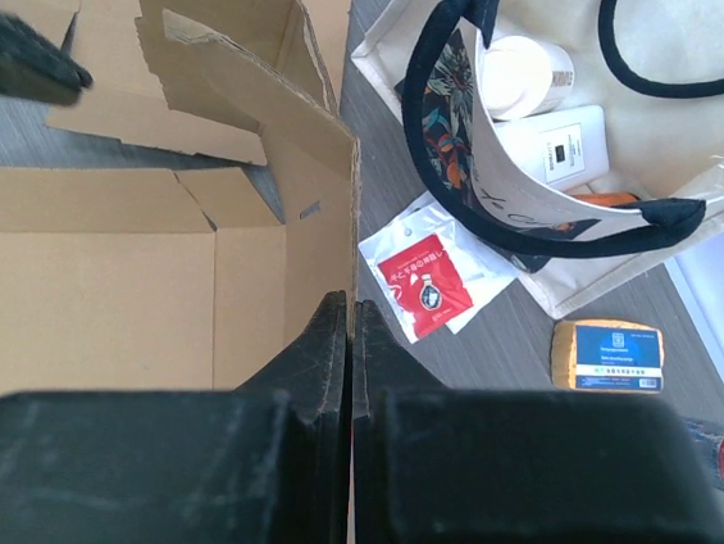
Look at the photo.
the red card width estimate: 6.5 cm
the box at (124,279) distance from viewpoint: 38.1 cm
